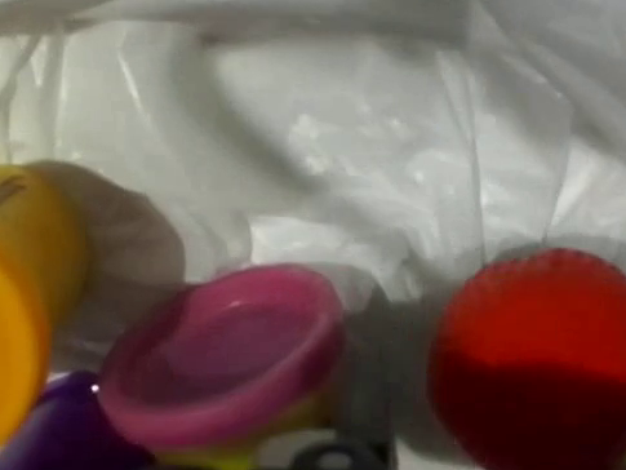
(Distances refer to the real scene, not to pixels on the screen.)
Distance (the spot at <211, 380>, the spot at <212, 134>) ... 5.0 centimetres
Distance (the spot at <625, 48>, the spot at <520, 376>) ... 6.4 centimetres
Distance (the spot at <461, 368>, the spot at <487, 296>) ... 1.4 centimetres
